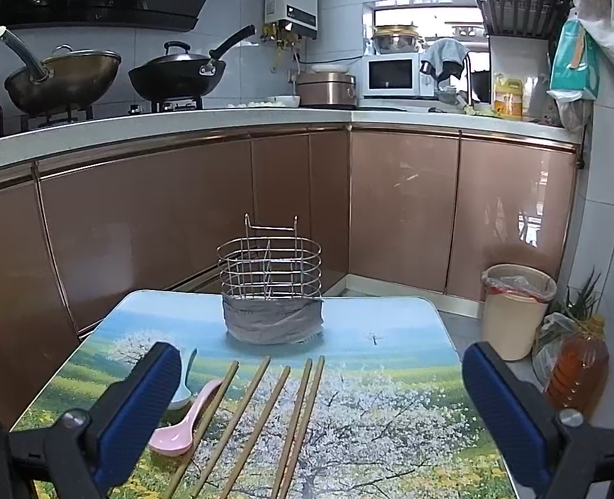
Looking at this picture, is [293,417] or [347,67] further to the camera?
[347,67]

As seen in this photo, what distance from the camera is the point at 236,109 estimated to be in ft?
2.60

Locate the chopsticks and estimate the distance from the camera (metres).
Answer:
(259, 423), 0.358 metres

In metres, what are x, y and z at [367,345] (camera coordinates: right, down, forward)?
(0.088, 0.140, 0.495)

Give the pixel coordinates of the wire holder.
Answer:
(270, 266)

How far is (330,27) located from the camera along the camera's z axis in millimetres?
1709

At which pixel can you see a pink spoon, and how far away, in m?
[182, 423], 0.340 m

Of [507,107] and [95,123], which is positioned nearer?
[95,123]

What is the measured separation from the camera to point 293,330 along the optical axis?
47.9 cm

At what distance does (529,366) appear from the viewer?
3.216 feet

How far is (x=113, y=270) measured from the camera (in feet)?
1.99

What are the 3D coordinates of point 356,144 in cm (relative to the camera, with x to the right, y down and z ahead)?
(19.7, -41.6, 134.1)

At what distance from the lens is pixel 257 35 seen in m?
1.51

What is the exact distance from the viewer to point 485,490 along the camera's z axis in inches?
9.71

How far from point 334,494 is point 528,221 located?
1.15 meters

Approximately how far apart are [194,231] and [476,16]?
5.795 feet

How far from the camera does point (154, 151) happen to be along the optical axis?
63.6cm

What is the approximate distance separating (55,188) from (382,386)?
1.929 ft

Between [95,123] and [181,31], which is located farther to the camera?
[181,31]

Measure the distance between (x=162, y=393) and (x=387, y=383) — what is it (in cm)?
37.2
